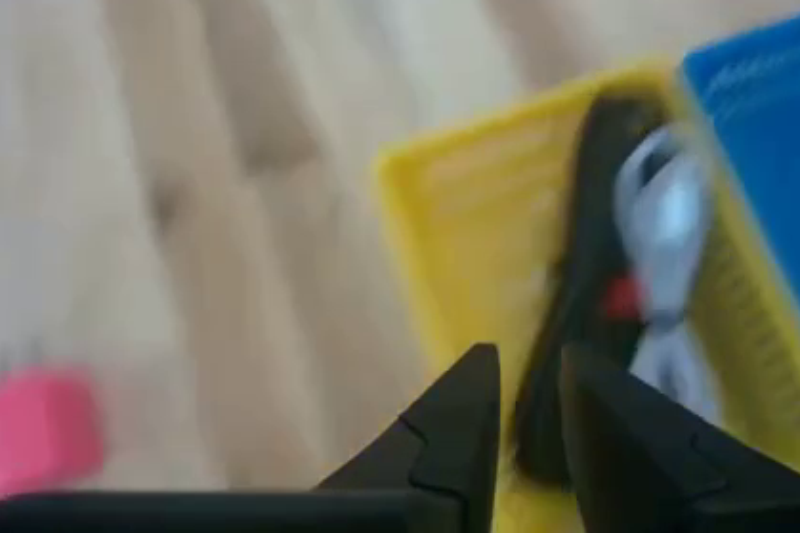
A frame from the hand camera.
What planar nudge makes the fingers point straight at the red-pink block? 16.7 centimeters to the left, 7.3 centimeters down
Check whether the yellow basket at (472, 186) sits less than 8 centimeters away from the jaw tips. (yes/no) no
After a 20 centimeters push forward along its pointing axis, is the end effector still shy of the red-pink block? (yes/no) no
